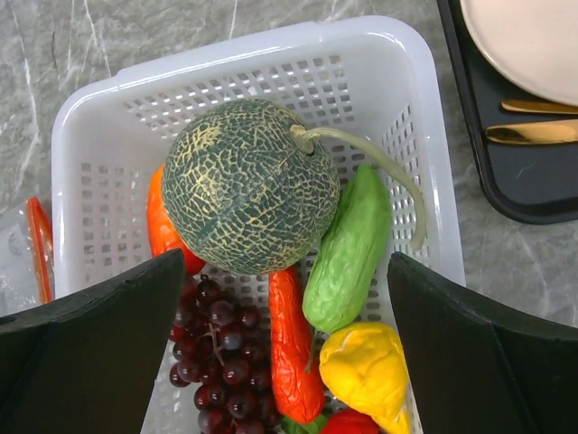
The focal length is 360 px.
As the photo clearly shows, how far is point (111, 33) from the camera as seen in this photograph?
1.241 feet

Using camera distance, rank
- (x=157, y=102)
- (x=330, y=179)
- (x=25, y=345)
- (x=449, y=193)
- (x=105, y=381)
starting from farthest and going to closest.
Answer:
(x=157, y=102), (x=330, y=179), (x=449, y=193), (x=105, y=381), (x=25, y=345)

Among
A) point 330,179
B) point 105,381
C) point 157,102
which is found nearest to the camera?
point 105,381

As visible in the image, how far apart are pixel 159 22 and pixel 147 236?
0.734ft

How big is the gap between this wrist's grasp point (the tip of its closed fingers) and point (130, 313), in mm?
64

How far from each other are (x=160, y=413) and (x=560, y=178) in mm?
371

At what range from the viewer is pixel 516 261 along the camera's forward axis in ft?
0.883

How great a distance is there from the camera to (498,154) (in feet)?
0.898

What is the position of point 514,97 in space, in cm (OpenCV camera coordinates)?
(16.9, -9.1, 27.1)

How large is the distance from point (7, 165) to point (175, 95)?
0.981 ft

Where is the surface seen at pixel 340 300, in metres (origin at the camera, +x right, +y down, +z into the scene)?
(0.032, 0.062, 0.256)

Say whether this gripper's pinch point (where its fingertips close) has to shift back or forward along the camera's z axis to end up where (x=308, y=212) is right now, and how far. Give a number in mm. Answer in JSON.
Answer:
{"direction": "forward", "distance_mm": 62}

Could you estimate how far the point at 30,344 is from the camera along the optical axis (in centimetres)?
6.5

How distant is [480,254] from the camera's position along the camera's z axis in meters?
0.276

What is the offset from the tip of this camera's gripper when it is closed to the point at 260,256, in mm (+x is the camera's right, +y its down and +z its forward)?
(-16, 6, 65)

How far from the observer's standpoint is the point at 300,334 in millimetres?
279

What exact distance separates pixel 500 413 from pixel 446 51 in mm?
291

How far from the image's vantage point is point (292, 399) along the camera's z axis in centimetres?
26.3

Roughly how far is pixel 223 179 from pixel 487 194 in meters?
0.189

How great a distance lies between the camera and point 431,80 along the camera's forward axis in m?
0.190

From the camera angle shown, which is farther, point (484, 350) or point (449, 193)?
point (449, 193)

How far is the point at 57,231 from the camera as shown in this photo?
0.831 feet

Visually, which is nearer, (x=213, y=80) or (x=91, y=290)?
(x=91, y=290)

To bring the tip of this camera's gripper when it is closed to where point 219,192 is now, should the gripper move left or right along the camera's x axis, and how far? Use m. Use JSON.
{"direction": "left", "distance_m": 0.037}

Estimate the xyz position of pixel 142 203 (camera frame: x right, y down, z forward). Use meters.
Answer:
(-0.134, -0.010, 0.309)

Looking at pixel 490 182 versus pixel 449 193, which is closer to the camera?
pixel 449 193

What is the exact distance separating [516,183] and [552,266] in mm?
67
